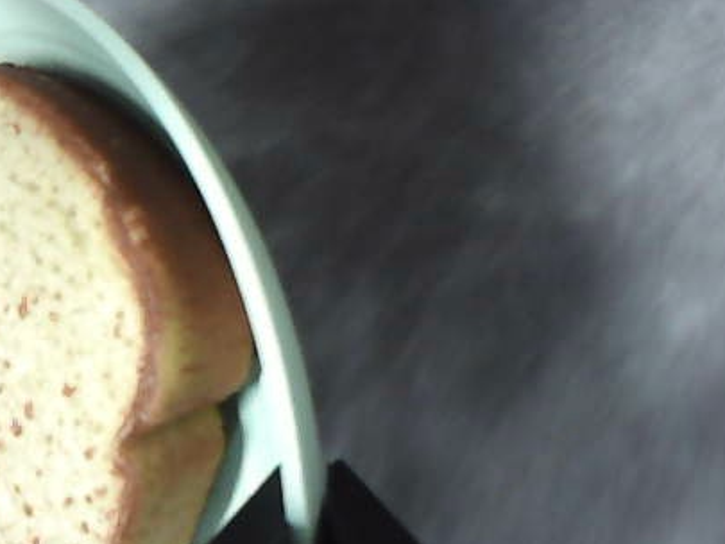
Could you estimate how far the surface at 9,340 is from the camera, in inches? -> 5.6
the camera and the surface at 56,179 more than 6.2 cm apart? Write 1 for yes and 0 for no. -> 1
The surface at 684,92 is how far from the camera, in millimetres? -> 168
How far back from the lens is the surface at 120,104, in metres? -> 0.142
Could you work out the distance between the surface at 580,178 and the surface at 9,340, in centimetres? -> 11.8
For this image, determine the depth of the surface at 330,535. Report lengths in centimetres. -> 10.1
